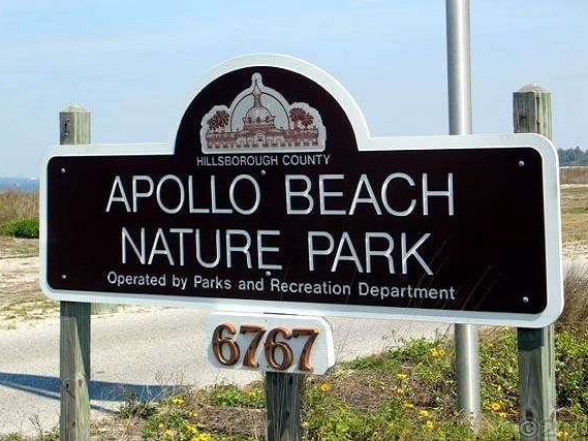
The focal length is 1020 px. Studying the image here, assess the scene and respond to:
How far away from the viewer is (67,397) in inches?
183

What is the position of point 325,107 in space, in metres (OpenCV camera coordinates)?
(0.12, -0.44, 3.97)

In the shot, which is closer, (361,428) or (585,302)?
(361,428)

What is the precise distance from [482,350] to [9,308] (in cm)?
694

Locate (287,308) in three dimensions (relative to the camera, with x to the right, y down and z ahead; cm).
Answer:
(-2, 35, 404)

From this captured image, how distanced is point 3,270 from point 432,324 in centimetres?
941

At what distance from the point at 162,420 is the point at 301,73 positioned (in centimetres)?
283

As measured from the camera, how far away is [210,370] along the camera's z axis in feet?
28.2

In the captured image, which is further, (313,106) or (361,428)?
(361,428)

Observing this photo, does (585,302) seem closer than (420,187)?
No

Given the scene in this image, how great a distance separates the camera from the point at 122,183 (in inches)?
174

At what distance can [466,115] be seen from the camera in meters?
5.70

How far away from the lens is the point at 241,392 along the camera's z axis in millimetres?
6888

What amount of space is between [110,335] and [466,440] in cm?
610

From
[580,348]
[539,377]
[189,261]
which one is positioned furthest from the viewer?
[580,348]

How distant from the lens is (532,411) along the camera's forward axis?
363 cm

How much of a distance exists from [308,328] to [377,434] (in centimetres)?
140

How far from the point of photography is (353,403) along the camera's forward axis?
6692 millimetres

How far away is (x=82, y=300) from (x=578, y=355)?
3.93 meters

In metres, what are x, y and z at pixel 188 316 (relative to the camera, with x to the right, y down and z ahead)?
(-1.26, 1.14, 12.14)

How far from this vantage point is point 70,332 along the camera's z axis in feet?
15.2

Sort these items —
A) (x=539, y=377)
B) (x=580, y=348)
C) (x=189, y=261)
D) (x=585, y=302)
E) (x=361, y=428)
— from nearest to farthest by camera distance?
(x=539, y=377) → (x=189, y=261) → (x=361, y=428) → (x=580, y=348) → (x=585, y=302)

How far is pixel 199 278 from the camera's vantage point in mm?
4235
